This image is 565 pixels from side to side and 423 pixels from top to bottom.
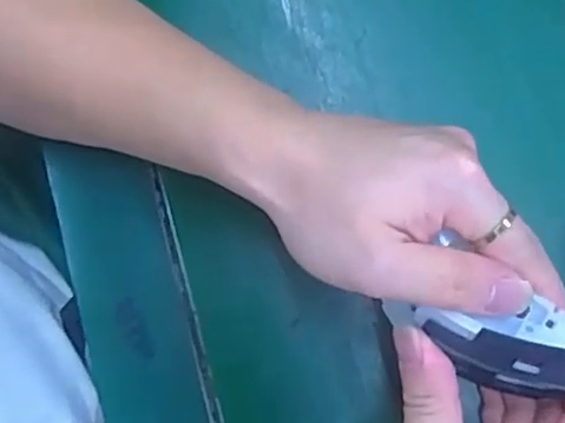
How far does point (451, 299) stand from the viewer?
0.270 metres

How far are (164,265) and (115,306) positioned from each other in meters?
0.031

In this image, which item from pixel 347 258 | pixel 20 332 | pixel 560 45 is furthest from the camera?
pixel 560 45

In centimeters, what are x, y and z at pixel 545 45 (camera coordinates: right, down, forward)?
(14.5, -9.2, 37.2)

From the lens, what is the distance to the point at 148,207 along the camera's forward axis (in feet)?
1.258

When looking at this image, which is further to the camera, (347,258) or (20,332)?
(20,332)

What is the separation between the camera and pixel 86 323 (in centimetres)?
37.6

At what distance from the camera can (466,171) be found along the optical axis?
0.877 feet

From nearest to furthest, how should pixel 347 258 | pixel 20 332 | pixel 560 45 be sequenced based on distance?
pixel 347 258
pixel 20 332
pixel 560 45

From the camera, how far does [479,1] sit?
379 millimetres

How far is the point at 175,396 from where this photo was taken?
36.8 cm

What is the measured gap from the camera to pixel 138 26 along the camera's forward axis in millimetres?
315

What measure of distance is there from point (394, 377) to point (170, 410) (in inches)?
4.37

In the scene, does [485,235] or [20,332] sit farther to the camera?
[20,332]

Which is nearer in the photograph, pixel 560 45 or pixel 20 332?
pixel 20 332

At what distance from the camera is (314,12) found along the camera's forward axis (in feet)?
1.270

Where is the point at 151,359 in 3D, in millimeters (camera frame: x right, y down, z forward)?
(-63, 72, 370)

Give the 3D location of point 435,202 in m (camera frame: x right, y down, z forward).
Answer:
(0.060, -0.004, 0.271)

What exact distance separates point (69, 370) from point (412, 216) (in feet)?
0.589

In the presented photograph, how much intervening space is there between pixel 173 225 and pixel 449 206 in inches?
6.59

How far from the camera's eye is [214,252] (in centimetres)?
38.3

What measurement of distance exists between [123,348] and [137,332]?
0.40 inches

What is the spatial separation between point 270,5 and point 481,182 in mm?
177
